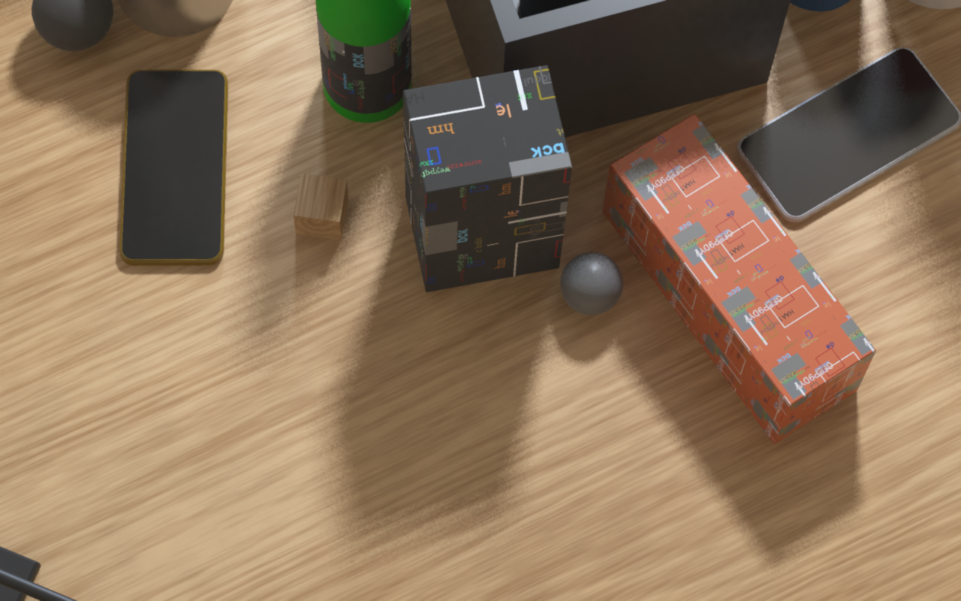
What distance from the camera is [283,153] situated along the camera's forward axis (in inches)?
68.74

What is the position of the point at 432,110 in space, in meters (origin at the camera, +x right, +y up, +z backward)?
(-0.031, 0.120, -1.575)

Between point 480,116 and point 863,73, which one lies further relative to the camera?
point 863,73

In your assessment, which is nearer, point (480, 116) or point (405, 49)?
point (480, 116)

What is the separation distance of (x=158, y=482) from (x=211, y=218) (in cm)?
19.0

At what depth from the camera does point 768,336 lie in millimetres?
1617

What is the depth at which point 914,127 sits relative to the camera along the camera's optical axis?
175.4 centimetres

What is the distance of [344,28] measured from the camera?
1630 mm

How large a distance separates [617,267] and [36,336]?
0.396 m

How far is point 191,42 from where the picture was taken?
177.7cm

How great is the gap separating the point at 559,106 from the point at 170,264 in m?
0.287

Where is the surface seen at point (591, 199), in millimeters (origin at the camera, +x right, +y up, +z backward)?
(77, 70, -1737)

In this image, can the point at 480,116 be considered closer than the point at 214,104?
Yes

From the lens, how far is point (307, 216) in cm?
169.4

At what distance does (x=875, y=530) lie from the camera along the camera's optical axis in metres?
1.653

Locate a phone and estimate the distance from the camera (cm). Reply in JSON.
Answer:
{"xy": [848, 134], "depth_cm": 175.0}

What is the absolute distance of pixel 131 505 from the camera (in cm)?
165.0

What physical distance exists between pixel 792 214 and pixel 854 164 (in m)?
0.059

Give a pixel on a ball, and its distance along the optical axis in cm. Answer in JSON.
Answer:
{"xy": [591, 283], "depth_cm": 167.0}
